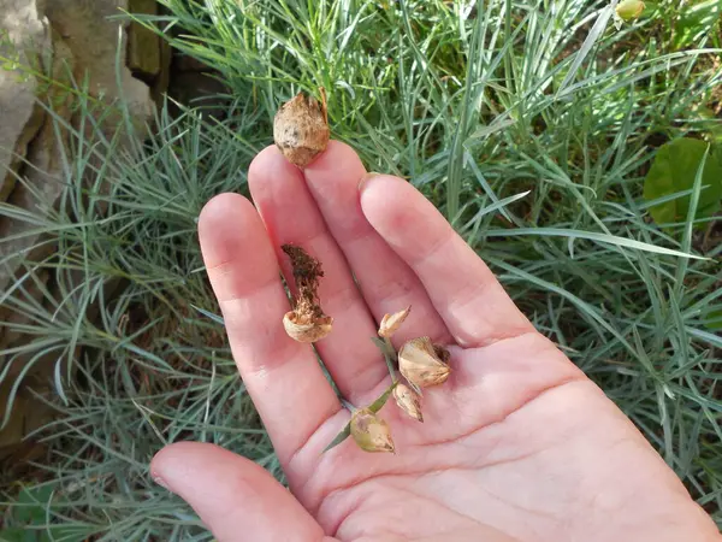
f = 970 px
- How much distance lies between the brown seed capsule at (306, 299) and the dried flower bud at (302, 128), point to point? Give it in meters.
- 0.050m.
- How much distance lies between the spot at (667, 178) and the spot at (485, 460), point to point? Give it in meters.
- 0.125m.
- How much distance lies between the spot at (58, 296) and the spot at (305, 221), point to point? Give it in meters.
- 0.125m.
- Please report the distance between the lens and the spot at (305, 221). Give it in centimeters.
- 29.3cm.
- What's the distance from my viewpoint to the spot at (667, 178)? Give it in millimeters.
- 334mm.
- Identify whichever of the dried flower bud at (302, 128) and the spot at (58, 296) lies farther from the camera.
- The spot at (58, 296).
